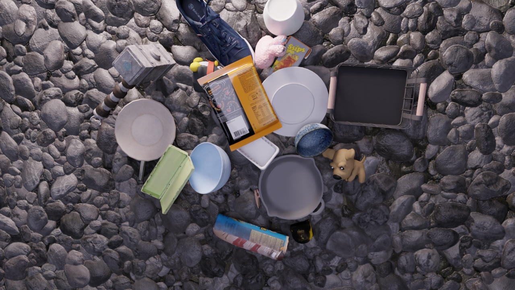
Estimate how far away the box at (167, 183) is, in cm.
112.3
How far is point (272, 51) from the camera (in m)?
1.000
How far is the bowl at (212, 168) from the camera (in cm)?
109.7
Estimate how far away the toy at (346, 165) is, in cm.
106.1
